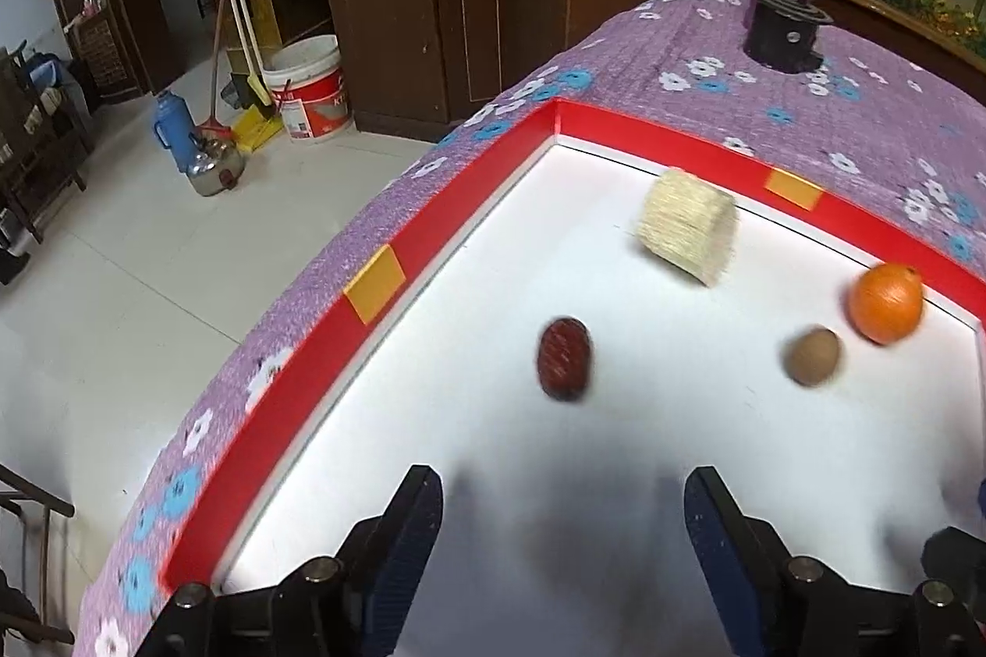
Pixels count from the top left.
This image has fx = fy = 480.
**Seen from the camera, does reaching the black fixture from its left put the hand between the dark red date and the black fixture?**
yes

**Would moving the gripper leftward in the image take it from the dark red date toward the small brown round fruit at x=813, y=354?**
no

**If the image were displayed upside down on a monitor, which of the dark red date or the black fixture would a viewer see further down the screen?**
the black fixture

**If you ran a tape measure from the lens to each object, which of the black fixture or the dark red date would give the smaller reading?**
the dark red date

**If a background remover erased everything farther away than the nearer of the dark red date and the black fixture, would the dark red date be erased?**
no

